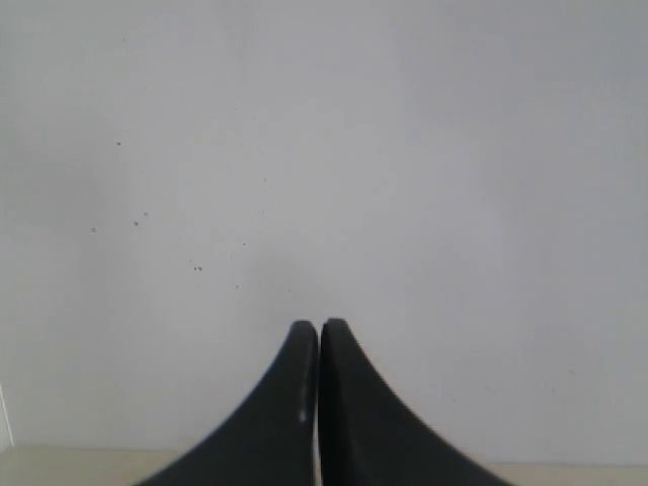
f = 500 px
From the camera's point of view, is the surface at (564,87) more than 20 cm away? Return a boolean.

True

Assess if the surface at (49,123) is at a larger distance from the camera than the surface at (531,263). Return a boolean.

True

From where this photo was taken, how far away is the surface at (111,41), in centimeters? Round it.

68 cm.

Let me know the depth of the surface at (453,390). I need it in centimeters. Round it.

70 cm.

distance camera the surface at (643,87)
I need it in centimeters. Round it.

56 cm.

